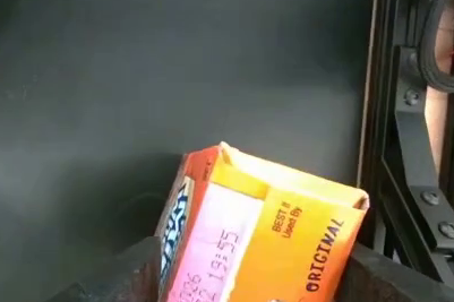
Depth of the orange box at (248, 292) from the viewer, in inches? Digits only.

3.4

